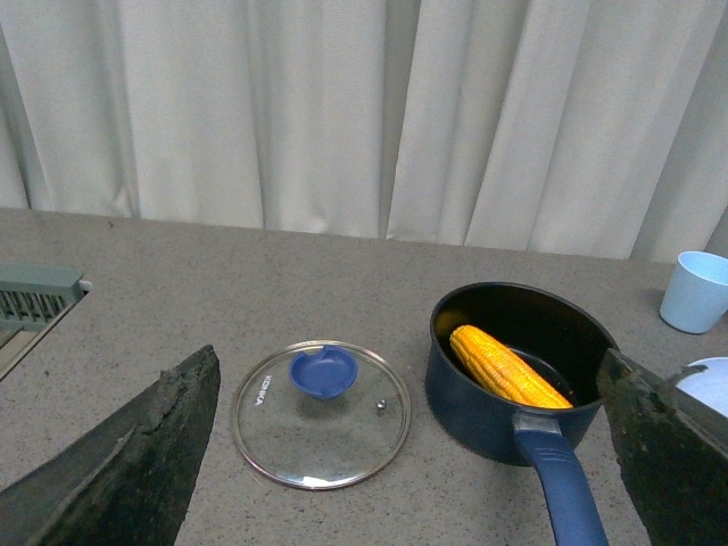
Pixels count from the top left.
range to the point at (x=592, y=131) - 61.1 cm
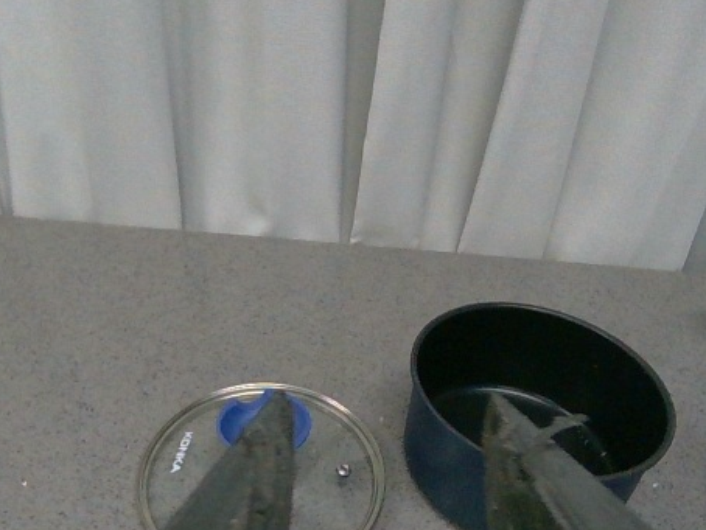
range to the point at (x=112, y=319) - 56.0 cm
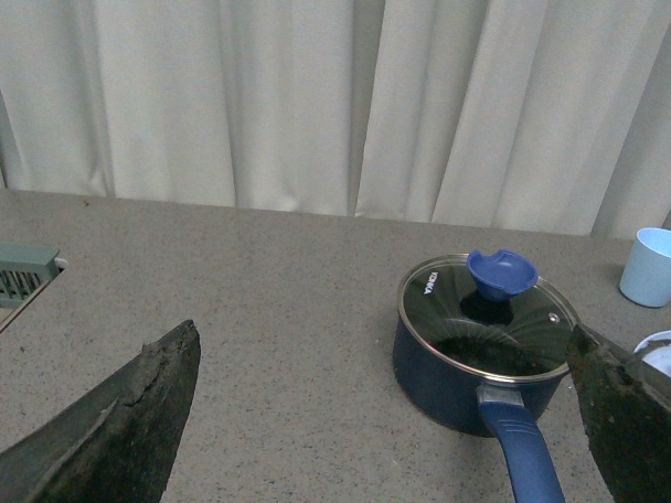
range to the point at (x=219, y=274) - 57.1 cm
